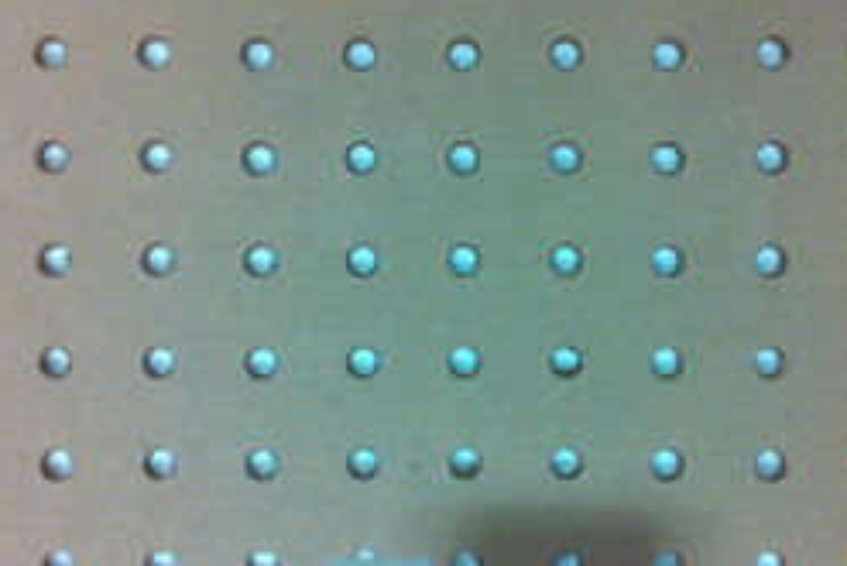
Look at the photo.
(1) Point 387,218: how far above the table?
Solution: about 0.0 centimeters
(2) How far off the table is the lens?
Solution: about 26.0 centimeters
